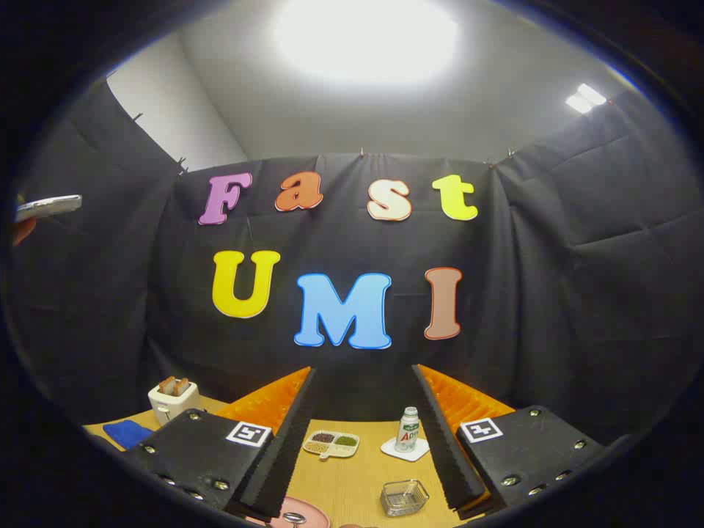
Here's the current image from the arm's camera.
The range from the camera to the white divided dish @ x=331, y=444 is 492 mm.
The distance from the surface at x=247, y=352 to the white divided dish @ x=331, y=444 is 482 mm.
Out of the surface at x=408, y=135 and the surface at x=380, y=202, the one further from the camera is the surface at x=408, y=135.
